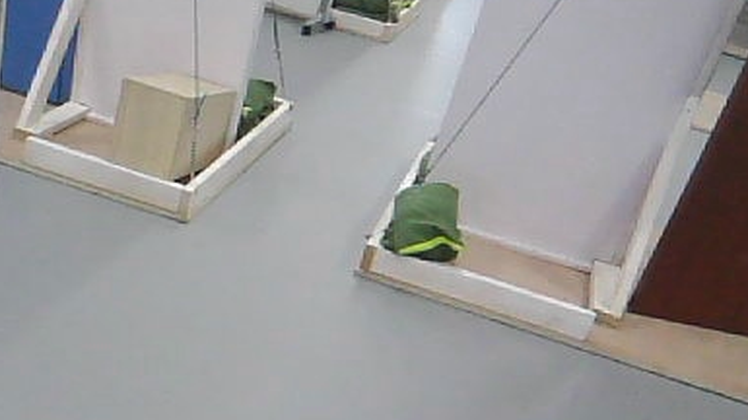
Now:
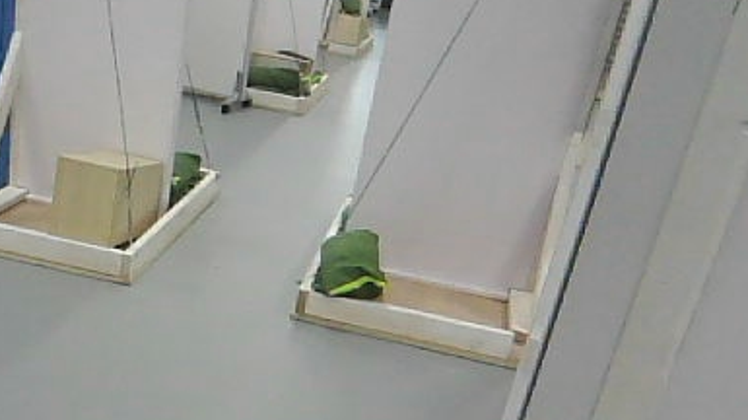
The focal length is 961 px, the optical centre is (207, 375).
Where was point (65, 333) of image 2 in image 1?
[114, 272]
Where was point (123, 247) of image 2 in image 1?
[183, 182]
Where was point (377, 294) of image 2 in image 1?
[451, 257]
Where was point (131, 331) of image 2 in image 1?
[184, 276]
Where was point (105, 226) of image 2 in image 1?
[167, 157]
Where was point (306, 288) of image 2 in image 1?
[374, 244]
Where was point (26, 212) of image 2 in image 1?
[85, 133]
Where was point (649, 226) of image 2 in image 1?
out of view
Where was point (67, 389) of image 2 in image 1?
[110, 337]
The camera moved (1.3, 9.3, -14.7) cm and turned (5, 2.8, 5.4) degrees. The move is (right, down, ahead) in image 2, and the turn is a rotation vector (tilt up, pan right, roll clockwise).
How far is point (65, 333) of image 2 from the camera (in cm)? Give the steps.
In image 1: (114, 272)
Lens distortion: small
With the camera's turn undone = (114, 272) rotated by (-5, -2.8, -5.4) degrees = (62, 367)
Shift in y = 367 - 333 = 34 px
Pixels from centre = 367 - 375 = -8 px
Depth = (focal length * move down - pixels from centre * move ahead) / shift = (961 * 9.3 - (-8) * (-14.7)) / 34 = (8937.3 - 117.6) / 34 = 8819.7 / 34 = 259.4 cm
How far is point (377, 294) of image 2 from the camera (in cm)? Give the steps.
In image 1: (451, 257)
Lens distortion: small
With the camera's turn undone = (451, 257) rotated by (-5, -2.8, -5.4) degrees = (392, 322)
Shift in y = 322 - 294 = 28 px
Pixels from centre = 322 - 375 = -53 px
Depth = (focal length * move down - pixels from centre * move ahead) / shift = (961 * 9.3 - (-53) * (-14.7)) / 28 = (8937.3 - 779.1) / 28 = 8158.2 / 28 = 291.4 cm
